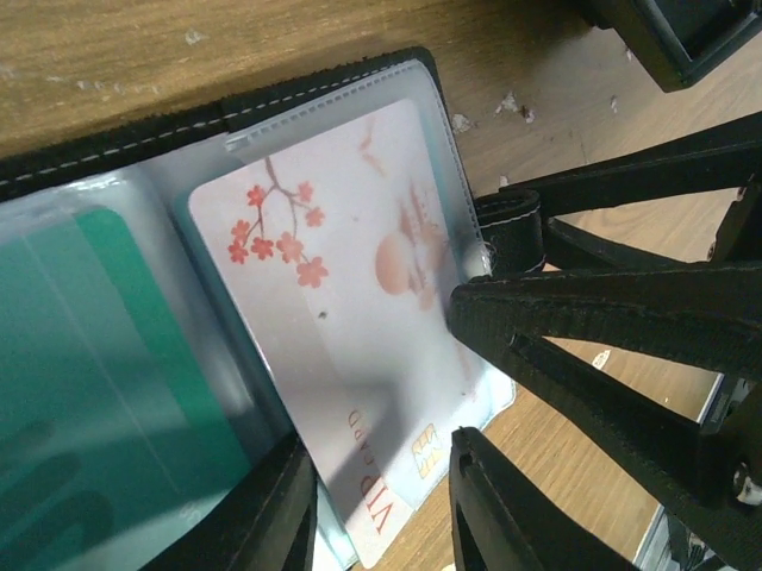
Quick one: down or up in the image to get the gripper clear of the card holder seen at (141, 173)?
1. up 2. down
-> 2
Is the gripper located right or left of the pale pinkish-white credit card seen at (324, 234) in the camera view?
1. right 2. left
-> 1
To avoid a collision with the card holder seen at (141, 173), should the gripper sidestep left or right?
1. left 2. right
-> 2
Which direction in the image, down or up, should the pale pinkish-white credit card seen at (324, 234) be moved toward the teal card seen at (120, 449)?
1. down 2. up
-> 1
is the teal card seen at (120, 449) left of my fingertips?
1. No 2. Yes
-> 2
